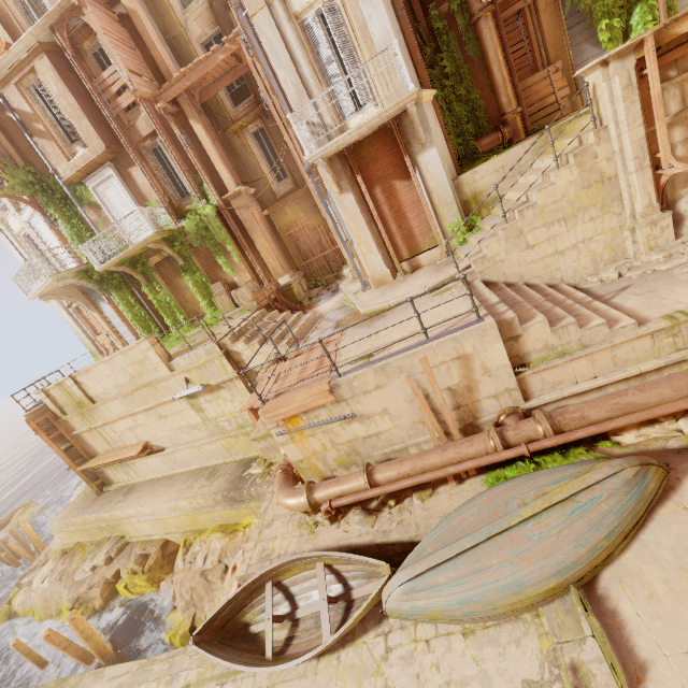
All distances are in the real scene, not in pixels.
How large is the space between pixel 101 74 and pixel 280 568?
1910 cm

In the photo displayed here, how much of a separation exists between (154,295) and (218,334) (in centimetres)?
686

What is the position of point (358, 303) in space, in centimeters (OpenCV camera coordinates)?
(48, -133, 1136)

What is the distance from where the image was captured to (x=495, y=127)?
11344mm

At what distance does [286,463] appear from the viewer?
30.8ft

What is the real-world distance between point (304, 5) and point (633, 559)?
46.8ft

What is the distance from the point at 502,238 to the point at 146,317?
1688 cm

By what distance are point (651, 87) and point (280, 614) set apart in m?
14.0

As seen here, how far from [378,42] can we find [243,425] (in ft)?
41.1

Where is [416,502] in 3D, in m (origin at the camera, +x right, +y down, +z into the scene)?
(1.65, 3.60, 7.82)

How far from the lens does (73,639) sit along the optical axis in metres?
14.3

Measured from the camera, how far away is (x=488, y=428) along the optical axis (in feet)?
22.7

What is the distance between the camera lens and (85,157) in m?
14.8

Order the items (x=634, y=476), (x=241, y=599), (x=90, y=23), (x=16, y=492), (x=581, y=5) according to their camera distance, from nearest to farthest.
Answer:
1. (x=634, y=476)
2. (x=241, y=599)
3. (x=581, y=5)
4. (x=90, y=23)
5. (x=16, y=492)

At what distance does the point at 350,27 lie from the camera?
9.41m

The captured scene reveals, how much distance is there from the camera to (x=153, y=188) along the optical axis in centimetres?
1527

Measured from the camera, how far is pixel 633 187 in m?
7.79

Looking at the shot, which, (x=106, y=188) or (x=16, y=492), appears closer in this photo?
(x=106, y=188)

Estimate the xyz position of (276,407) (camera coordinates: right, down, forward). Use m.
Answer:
(-1.50, 1.43, 7.66)

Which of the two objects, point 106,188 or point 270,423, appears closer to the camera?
point 270,423

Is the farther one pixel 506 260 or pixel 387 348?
pixel 506 260

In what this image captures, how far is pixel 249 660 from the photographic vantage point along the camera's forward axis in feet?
24.2

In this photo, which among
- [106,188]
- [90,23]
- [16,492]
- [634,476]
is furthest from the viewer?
[16,492]
